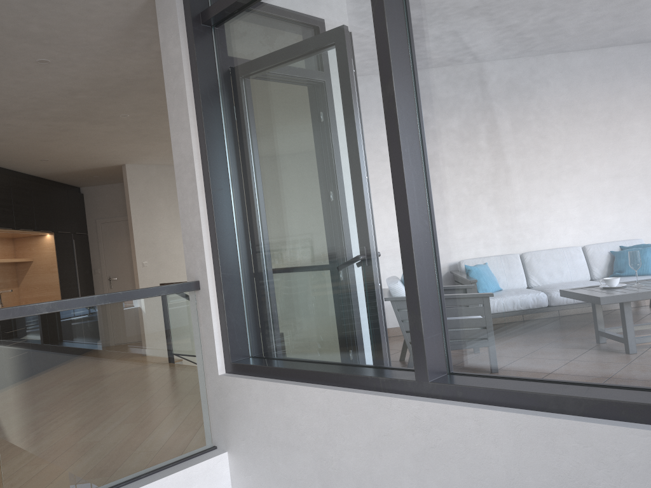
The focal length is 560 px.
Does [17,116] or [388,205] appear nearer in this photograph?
[388,205]

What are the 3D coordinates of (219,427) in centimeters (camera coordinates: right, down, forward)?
(-56, 97, 297)

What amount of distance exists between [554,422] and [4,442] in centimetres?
211

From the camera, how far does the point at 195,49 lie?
116 inches

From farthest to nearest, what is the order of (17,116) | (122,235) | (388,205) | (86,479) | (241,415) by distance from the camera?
(122,235)
(17,116)
(241,415)
(86,479)
(388,205)

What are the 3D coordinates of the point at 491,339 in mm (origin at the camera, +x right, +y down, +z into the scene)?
(593, 341, 2012)

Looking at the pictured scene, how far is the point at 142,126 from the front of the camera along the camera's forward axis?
5.96 m

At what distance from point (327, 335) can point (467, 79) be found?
1.27m

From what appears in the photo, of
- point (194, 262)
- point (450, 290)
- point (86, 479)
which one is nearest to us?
point (450, 290)

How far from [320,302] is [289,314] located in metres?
0.23

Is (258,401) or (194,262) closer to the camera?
(258,401)

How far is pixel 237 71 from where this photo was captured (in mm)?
2909

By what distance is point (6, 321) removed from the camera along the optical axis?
2.35 metres

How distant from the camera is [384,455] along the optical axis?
7.16 feet

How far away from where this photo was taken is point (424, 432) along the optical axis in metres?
2.04

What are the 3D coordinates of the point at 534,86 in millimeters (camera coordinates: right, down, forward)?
(681, -513, 1839)

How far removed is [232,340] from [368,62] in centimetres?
155

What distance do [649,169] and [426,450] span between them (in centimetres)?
119

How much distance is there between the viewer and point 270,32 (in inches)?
107

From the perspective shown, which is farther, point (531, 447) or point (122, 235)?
point (122, 235)

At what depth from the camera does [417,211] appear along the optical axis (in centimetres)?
211

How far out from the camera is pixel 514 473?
180 centimetres

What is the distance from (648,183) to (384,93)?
3.09 ft
